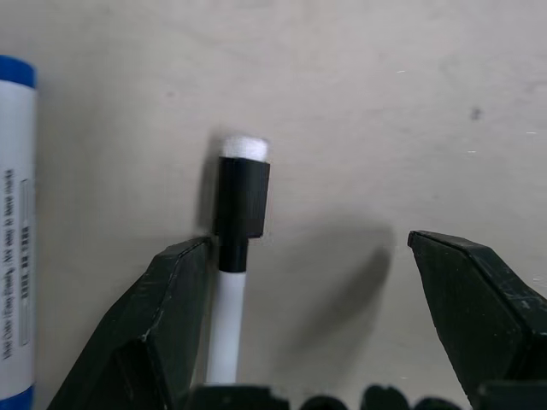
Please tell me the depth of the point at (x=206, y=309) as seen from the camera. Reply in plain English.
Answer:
About 11.3 cm.
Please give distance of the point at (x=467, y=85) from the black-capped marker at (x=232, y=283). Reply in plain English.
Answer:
About 10.5 cm.
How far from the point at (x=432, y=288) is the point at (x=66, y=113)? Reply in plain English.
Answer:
Close to 11.8 cm.
